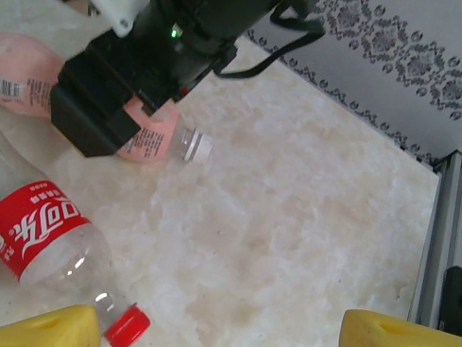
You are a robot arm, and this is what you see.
Moving a pointer rightward across the image, is the pink bottle located at (19, 68) reached after the white cap located at (201, 144)?
Answer:
no
If the pink bottle located at (19, 68) tows the white cap located at (201, 144) behind it, which way is the pair heading in the image, left or right?
Answer:
left
